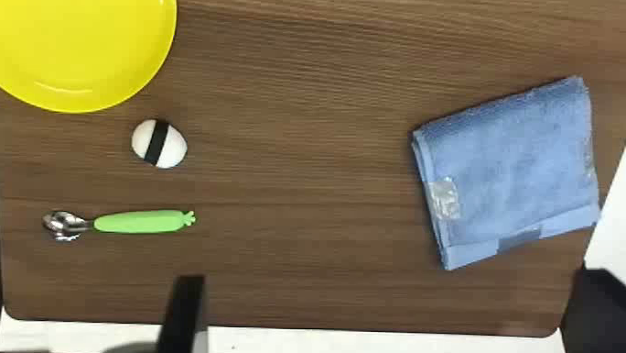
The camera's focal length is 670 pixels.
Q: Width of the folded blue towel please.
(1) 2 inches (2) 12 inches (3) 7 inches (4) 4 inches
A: 3
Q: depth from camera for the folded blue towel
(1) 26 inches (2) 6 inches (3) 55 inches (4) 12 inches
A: 1
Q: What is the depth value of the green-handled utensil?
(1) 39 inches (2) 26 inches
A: 2
